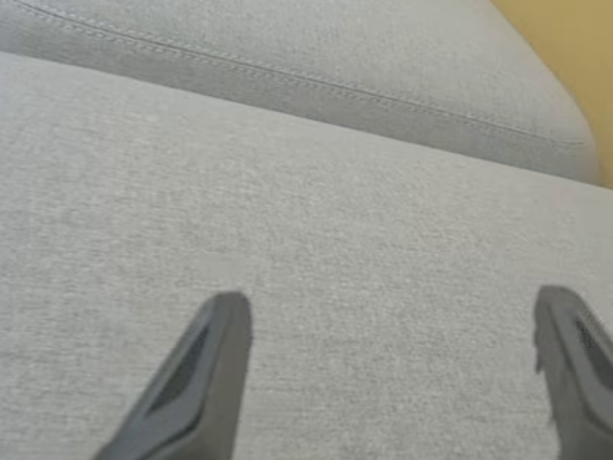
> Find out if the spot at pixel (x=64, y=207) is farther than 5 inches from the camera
yes
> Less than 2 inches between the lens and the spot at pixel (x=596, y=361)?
no
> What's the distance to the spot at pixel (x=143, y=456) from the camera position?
About 3.0 inches from the camera.
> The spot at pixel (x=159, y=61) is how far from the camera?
It's roughly 20.4 inches from the lens.
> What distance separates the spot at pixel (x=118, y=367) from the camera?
Approximately 8.2 inches.
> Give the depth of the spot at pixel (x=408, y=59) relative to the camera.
Estimated at 23.5 inches.
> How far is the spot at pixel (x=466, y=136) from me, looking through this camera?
Estimated at 23.7 inches.
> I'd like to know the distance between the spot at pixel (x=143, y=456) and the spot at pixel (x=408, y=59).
Estimated: 21.9 inches.
